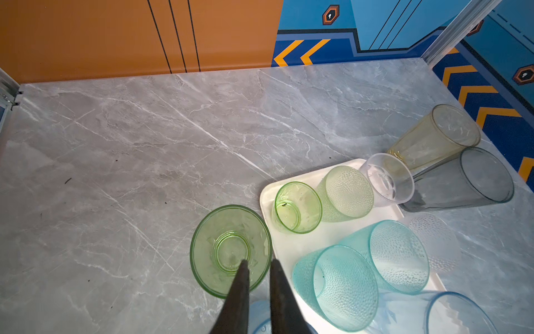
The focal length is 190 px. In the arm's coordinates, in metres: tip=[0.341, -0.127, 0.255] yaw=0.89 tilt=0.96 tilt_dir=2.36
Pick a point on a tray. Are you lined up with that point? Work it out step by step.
Tray: at (292, 245)
Where the gripper would land, going straight down: (238, 271)
Offset right in the image ≈ 0.093 m
Offset up in the image ≈ 0.036 m
Image right, in the arm's axes = (cos(yaw), sin(yaw)) = (cos(0.89), sin(0.89)) = (0.629, 0.777)
Image up, in the arm's axes = (-sin(yaw), cos(yaw)) = (-0.777, 0.629)
Move = offset right × image right + offset up × image up = 0.093 × (0.629, 0.777) + 0.036 × (-0.777, 0.629) = (0.031, 0.095) m
New position = tip + move = (0.341, -0.127) + (0.031, 0.095) = (0.372, -0.032) m
Length of the move = √(0.031² + 0.095²) = 0.100 m
Lined up (within 0.02 m)? 0.100 ≥ 0.02, so no
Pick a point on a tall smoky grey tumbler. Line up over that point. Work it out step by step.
Tall smoky grey tumbler: at (470, 180)
Where the gripper would land, going straight down: (238, 271)
Offset right in the image ≈ 0.326 m
Offset up in the image ≈ 0.106 m
Image right, in the arm's axes = (cos(yaw), sin(yaw)) = (cos(0.89), sin(0.89)) = (0.629, 0.777)
Image up, in the arm's axes = (-sin(yaw), cos(yaw)) = (-0.777, 0.629)
Move = offset right × image right + offset up × image up = 0.326 × (0.629, 0.777) + 0.106 × (-0.777, 0.629) = (0.123, 0.320) m
New position = tip + move = (0.341, -0.127) + (0.123, 0.320) = (0.464, 0.193) m
Length of the move = √(0.123² + 0.320²) = 0.343 m
Lined up already (within 0.02 m)? 0.343 ≥ 0.02, so no
